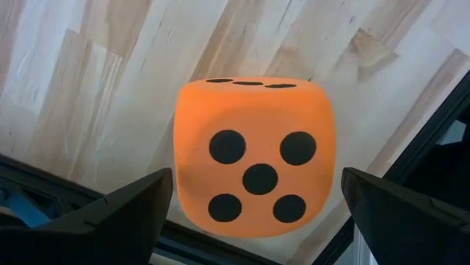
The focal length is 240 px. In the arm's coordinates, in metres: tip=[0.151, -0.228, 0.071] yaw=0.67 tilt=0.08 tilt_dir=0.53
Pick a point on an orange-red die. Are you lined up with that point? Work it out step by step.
Orange-red die: at (252, 154)
Spot straight below the gripper: (258, 173)
Offset right in the picture ≈ -0.003 m
Offset up in the picture ≈ 0.010 m
Picture right, in the arm's axes = (cos(yaw), sin(yaw)) = (cos(0.67), sin(0.67)) = (0.784, 0.621)
Picture up, in the arm's axes = (-sin(yaw), cos(yaw)) = (-0.621, 0.784)
Move = offset right × picture right + offset up × picture up = -0.003 × (0.784, 0.621) + 0.010 × (-0.621, 0.784) = (-0.009, 0.006) m
New position = tip + move = (0.151, -0.228) + (-0.009, 0.006) = (0.142, -0.222) m
Length of the move = √((-0.009)² + 0.006²) = 0.011 m
Lined up (within 0.02 m)? 0.011 < 0.02, so yes
